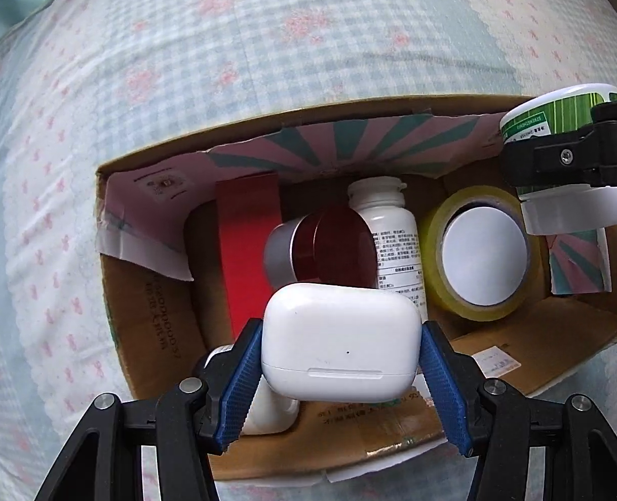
Q: Which of these two is further from the camera: point column 562, row 61, point column 523, row 108?
A: point column 562, row 61
Q: Which of these two is further from the camera: point column 565, row 258, point column 384, row 68?
A: point column 384, row 68
Q: Which of these two is further from the camera: point column 546, row 340, point column 531, row 10?
A: point column 531, row 10
Q: How far back from the lens is point column 534, row 52 (cm)? Roughly is fine.
A: 24 centimetres
